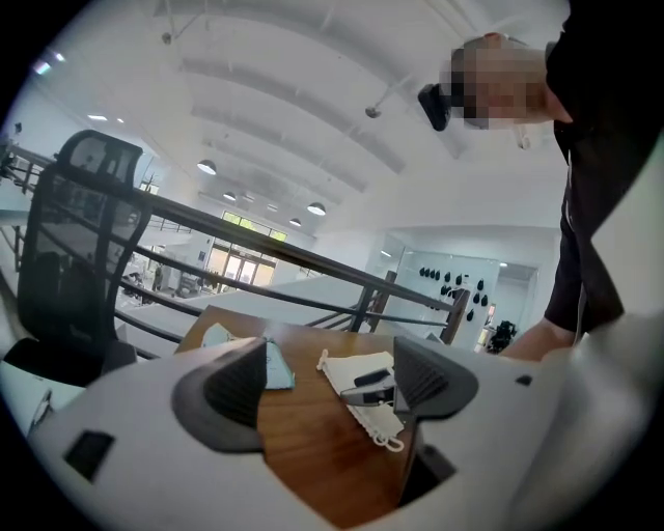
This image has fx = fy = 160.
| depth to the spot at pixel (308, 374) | 32 cm |
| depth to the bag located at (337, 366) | 37 cm |
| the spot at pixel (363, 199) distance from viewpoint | 452 cm |
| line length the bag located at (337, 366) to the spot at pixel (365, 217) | 419 cm |
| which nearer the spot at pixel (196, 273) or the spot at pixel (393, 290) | the spot at pixel (196, 273) |
